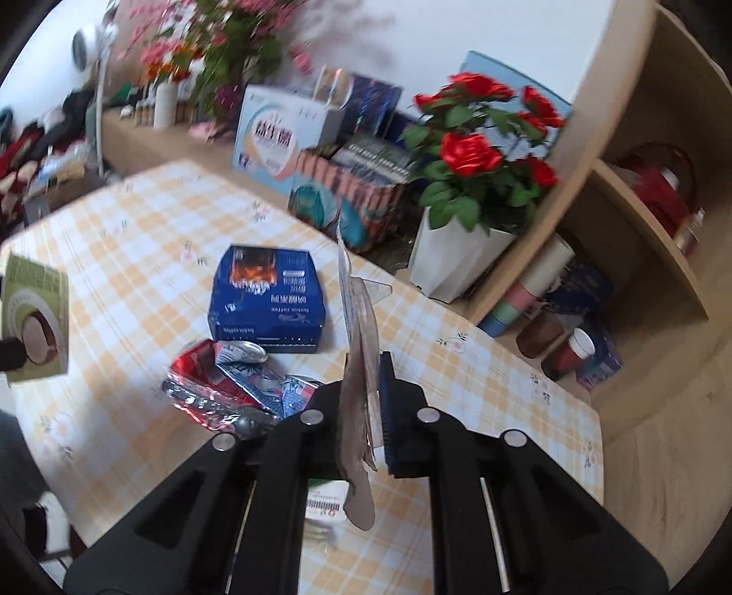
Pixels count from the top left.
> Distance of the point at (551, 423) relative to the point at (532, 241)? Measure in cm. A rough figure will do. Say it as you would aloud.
Thirty-one centimetres
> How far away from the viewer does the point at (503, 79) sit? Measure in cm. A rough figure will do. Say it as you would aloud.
Forty-five centimetres
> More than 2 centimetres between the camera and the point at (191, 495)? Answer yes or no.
Yes
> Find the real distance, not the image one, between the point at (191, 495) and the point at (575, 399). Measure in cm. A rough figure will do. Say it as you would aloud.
Sixty-four centimetres
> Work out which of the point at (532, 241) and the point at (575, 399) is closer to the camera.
The point at (532, 241)
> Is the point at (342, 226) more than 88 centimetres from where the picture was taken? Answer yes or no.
No
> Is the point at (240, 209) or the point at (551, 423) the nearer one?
The point at (551, 423)
